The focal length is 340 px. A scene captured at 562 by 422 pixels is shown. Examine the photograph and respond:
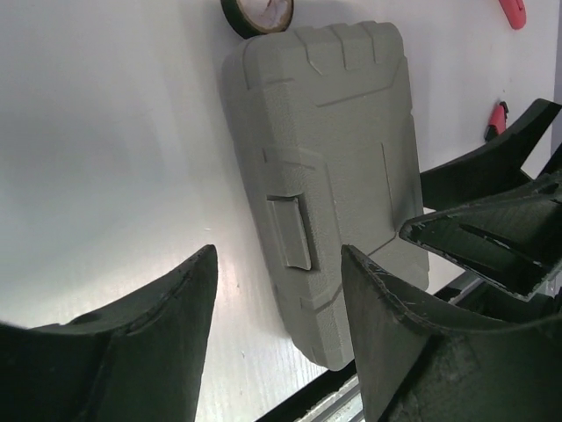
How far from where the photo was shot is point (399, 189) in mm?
222

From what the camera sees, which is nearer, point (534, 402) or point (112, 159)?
point (534, 402)

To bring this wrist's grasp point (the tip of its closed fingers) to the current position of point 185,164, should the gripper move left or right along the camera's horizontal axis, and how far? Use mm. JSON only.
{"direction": "left", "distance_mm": 50}

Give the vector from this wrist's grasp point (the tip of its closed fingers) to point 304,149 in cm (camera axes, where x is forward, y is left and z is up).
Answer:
(2.0, -1.2, 5.0)

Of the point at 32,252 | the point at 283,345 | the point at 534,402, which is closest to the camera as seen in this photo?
the point at 534,402

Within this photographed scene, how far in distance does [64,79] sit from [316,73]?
0.11 metres

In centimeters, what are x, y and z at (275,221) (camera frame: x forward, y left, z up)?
(18.9, 0.5, -0.6)

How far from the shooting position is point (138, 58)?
0.528 feet

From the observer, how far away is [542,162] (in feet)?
1.75

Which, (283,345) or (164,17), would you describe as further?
(283,345)

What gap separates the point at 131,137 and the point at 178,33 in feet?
0.19

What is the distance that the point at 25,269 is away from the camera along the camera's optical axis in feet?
0.47

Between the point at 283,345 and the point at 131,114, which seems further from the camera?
the point at 283,345

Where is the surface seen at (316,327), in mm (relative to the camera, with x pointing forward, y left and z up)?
(201, -19, -68)

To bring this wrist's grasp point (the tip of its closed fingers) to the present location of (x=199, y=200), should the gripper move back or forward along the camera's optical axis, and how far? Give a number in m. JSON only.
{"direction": "forward", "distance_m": 0.039}

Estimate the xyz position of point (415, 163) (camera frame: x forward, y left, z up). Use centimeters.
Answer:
(23.1, -9.0, 3.2)

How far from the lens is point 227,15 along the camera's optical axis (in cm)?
18.4

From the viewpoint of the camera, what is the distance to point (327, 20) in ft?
0.76

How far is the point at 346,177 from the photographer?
19.0cm

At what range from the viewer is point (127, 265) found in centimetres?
16.8

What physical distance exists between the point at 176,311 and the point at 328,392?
229 millimetres

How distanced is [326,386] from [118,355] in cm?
25.0

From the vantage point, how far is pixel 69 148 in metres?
0.15

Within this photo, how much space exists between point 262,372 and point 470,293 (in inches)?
11.83

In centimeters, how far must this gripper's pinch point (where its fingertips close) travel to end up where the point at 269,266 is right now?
7.1

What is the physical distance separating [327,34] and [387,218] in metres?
0.11

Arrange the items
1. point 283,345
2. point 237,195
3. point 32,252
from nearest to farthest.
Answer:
point 32,252 < point 237,195 < point 283,345
